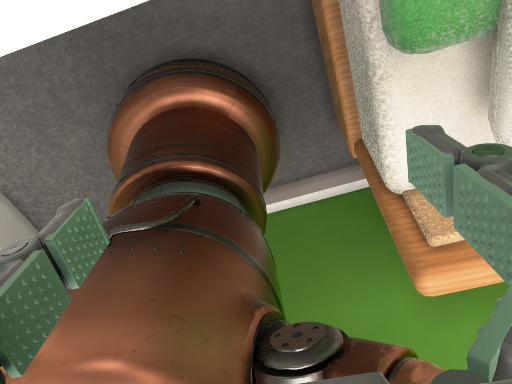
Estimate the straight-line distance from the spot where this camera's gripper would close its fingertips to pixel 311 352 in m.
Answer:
0.260

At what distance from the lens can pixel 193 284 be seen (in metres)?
0.447

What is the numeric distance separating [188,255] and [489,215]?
421mm

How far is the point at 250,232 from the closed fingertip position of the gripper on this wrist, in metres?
0.500

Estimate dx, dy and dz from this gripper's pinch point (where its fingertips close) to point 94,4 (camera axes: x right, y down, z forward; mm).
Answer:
(-110, -130, 100)

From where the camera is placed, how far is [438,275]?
69.8 centimetres

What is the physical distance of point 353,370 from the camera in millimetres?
335

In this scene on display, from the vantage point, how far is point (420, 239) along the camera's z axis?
76.1cm

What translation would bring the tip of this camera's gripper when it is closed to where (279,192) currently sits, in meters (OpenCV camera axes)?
(0.090, 0.003, 1.252)

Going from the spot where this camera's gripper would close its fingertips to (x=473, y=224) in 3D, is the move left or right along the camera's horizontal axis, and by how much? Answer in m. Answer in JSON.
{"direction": "right", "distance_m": 0.069}

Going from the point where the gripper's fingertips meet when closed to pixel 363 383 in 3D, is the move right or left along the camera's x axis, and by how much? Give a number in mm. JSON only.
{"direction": "right", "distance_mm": 18}

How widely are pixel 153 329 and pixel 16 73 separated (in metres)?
1.102

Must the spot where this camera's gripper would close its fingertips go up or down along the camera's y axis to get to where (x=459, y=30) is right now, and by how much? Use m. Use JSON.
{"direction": "up", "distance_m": 0.221}

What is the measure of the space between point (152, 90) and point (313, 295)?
71.2 cm

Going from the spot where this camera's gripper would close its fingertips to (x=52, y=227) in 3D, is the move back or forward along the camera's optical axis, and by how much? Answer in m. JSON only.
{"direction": "back", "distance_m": 0.022}

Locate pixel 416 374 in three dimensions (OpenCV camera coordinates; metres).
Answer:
(0.131, 0.149, 0.314)

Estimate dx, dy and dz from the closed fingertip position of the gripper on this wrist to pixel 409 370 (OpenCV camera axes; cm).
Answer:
(13.0, 14.9, 14.8)

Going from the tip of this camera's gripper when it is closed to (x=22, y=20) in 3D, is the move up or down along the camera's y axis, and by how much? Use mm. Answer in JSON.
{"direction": "up", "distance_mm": 121}

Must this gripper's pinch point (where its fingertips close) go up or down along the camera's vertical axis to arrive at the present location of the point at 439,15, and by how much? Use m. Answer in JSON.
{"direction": "up", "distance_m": 0.234}

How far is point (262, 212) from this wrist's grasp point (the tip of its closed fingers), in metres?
0.745
